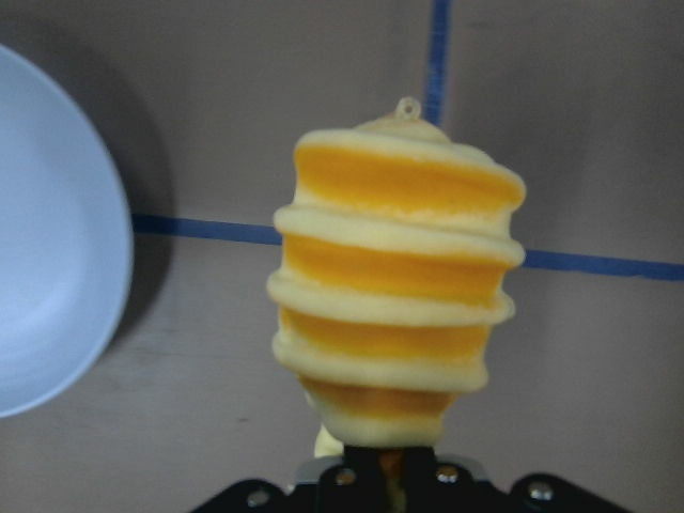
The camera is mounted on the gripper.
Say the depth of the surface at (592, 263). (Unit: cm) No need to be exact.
about 27cm
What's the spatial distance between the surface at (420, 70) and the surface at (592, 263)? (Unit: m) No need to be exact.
about 0.14m
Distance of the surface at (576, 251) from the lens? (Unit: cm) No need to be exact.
about 27cm
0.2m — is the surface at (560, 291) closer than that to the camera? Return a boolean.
false
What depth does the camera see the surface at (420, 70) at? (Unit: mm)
about 256mm
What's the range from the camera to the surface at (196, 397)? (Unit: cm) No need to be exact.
about 28cm
